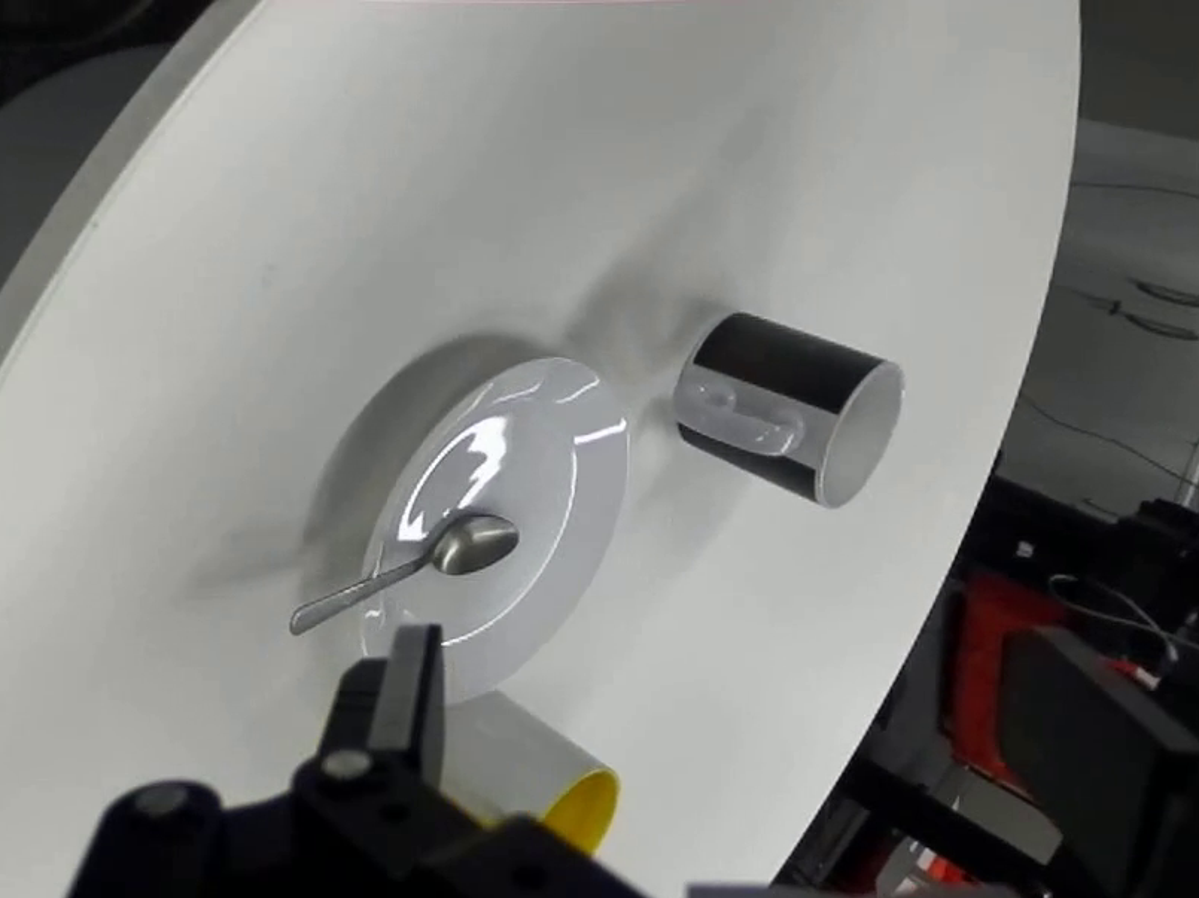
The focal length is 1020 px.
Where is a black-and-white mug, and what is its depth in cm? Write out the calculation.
Location: (785, 396)
Edge pixels: (690, 359), (886, 447)
Size in the image = √((886 − 690)² + (447 − 359)²) = 215 px
True size ≈ 12.5 cm
Distance from the camera = focal length × true size / size in the image = 1020 × 12.5 / 215 = 59.3 cm
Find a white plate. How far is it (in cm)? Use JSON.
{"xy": [520, 459], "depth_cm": 50.8}
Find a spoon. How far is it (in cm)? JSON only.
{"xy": [474, 538], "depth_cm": 49.5}
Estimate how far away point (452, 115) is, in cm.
38.9
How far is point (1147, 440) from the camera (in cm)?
273.3
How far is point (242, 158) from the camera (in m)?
0.333
